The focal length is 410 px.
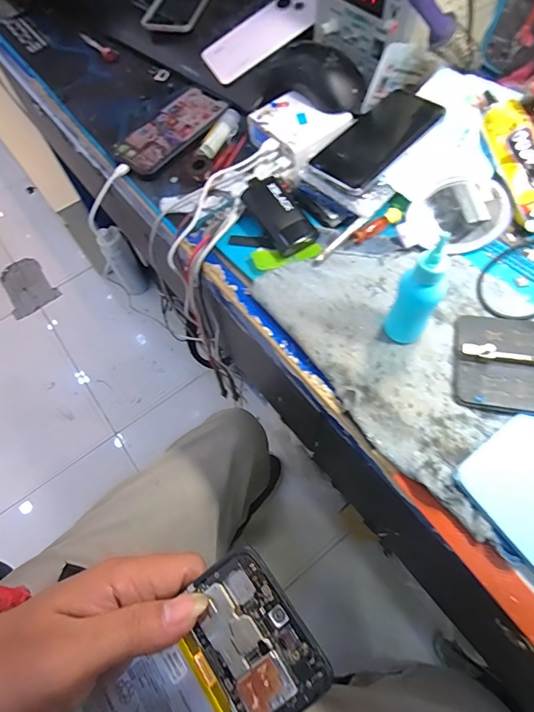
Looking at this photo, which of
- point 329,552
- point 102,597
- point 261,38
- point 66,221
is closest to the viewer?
point 102,597

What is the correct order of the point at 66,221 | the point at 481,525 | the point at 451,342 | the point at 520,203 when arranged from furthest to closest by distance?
the point at 66,221 > the point at 520,203 > the point at 451,342 > the point at 481,525

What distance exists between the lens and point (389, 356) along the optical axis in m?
0.37

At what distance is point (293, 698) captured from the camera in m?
0.18

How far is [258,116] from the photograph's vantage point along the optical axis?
19.10 inches

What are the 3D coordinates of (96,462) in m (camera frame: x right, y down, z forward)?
(-0.502, 0.314, 1.200)

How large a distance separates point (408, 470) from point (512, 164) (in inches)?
13.28

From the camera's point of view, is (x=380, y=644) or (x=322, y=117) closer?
(x=322, y=117)

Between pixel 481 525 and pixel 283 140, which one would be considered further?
pixel 283 140

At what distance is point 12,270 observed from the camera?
1514 millimetres

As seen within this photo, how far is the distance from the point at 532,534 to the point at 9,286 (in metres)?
1.69

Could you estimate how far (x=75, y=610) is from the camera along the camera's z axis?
0.19 metres

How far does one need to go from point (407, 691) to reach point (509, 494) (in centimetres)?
35.1

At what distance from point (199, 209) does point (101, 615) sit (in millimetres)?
398

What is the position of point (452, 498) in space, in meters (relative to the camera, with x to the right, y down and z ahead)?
(0.141, 0.108, 0.309)

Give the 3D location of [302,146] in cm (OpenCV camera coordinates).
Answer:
(4.1, -23.7, 46.1)

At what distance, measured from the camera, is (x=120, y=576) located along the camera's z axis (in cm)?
20.7

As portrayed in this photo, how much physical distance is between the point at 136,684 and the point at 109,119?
0.62 meters

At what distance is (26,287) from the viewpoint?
4.791 feet

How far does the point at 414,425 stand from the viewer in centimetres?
33.9

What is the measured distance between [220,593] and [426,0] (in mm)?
525

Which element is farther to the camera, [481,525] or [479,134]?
[479,134]

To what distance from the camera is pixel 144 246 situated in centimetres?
129.7
